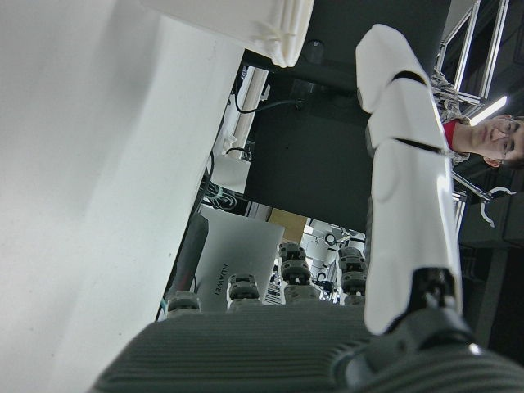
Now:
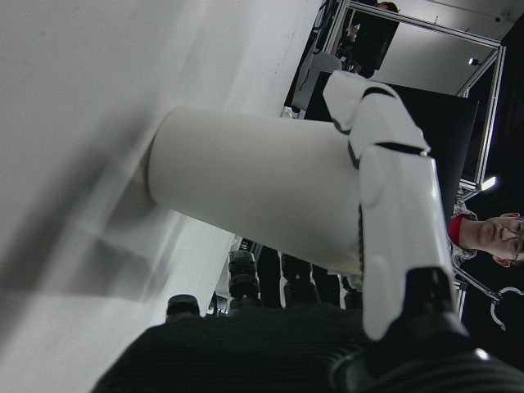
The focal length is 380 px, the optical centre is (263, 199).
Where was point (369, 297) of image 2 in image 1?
on the gripper
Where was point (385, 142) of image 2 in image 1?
on the gripper
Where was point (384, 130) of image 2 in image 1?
moved
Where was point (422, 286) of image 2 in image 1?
on the gripper
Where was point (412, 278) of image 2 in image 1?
on the gripper
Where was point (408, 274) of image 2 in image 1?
on the gripper
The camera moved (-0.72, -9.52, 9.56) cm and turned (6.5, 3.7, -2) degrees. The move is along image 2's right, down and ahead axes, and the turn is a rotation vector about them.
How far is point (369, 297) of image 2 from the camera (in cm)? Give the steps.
In image 1: it moves with the camera, so can't triangulate
Depth by eye ≈ 9.0 cm
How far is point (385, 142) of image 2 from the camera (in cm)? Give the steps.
In image 1: it moves with the camera, so can't triangulate
Depth by eye ≈ 10.5 cm
